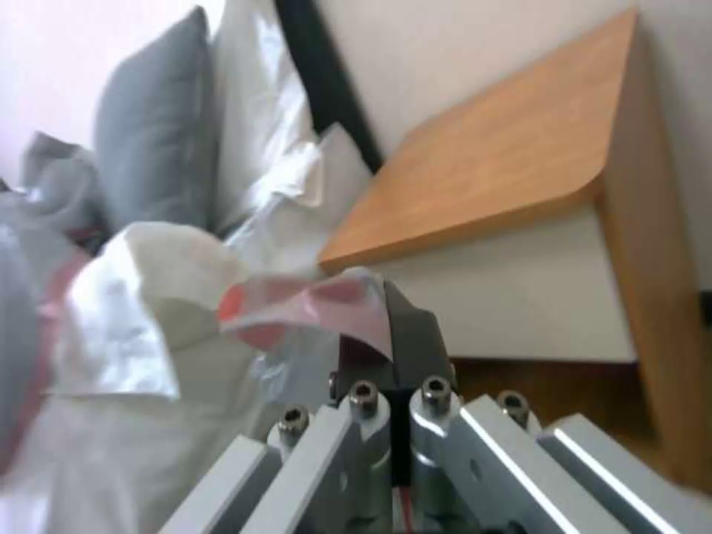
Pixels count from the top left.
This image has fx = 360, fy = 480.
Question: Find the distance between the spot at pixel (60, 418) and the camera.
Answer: About 369 mm from the camera.

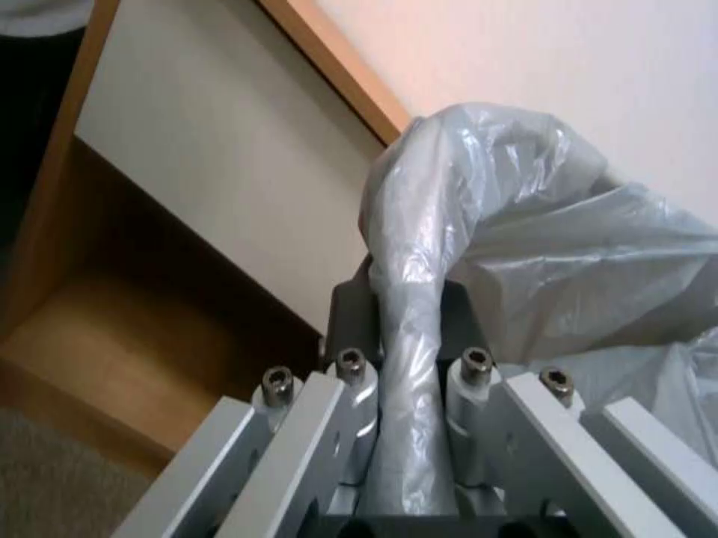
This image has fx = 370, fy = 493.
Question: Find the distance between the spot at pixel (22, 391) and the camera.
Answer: About 374 mm from the camera.

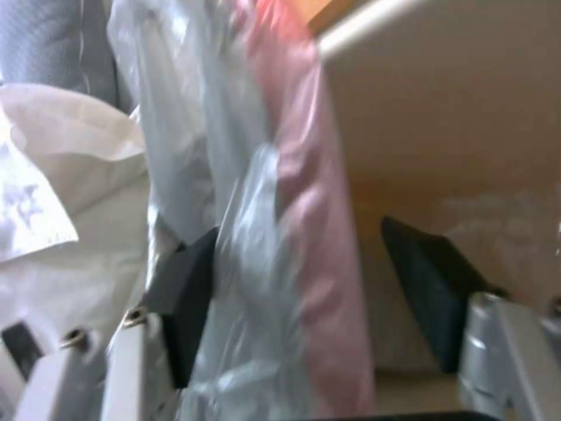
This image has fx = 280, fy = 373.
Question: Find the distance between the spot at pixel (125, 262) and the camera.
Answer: About 384 mm from the camera.

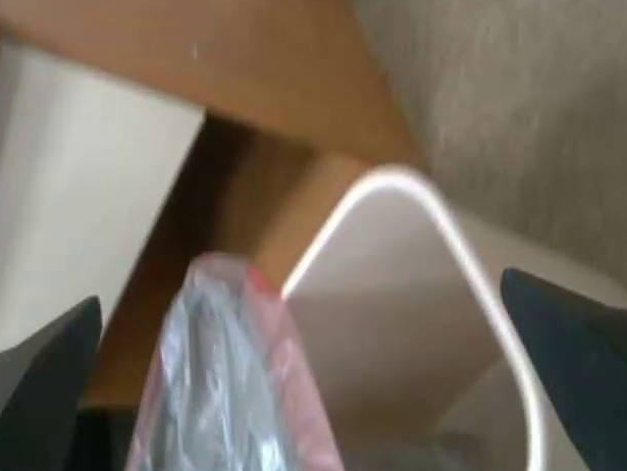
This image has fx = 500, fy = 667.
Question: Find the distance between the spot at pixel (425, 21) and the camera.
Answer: About 599 mm from the camera.

